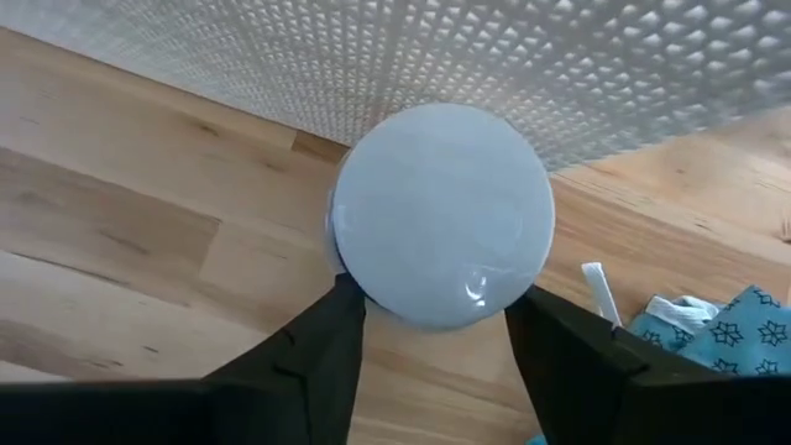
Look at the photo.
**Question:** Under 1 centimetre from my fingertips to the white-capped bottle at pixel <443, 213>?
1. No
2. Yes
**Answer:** 1

